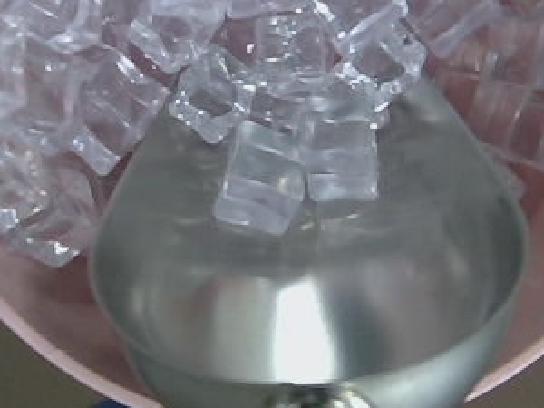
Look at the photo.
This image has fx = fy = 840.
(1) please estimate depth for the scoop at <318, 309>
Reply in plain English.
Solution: Roughly 6.6 inches.
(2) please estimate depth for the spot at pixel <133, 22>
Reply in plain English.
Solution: Roughly 8.9 inches.
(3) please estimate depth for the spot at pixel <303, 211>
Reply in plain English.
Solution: Roughly 7.5 inches.
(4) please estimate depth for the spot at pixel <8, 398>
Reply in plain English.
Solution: Roughly 11.4 inches.
